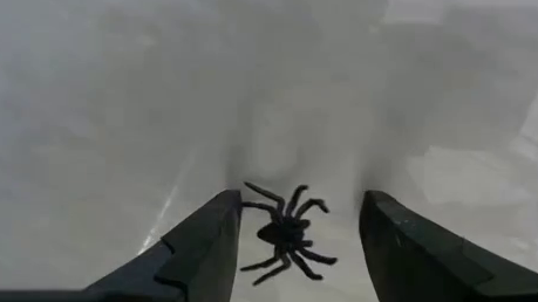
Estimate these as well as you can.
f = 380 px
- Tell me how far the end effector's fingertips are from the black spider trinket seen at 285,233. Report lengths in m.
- Roughly 0.010 metres.
